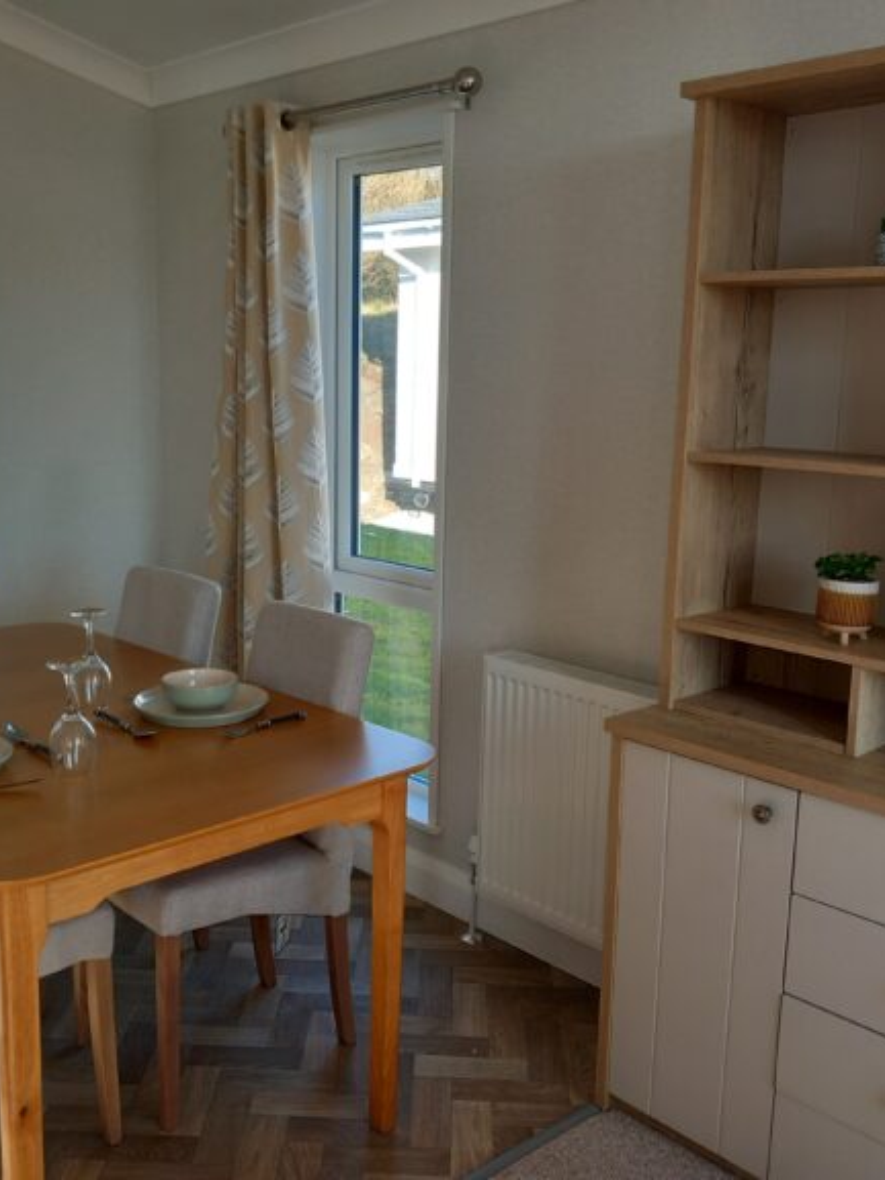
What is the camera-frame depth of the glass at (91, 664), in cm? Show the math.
Edge pixels: (85, 608), (100, 706)
Real size across the line of sight ≈ 20.2 cm
Apparent size = √((100 - 85)² + (706 - 608)²) = 99 px
Focal length ≈ 1230 px
Depth = focal length · real size / apparent size = 1230 · 20.2 / 99 = 251.0 cm
